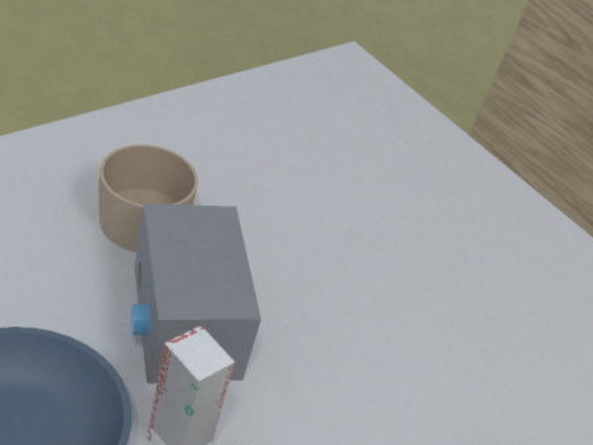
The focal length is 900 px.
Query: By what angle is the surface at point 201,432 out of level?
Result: ~90 degrees
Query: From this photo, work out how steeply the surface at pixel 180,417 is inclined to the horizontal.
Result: ~90 degrees
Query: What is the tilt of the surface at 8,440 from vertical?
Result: ~90 degrees
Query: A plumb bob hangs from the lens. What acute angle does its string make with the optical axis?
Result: ~49 degrees
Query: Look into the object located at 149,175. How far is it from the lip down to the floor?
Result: ~1 inch
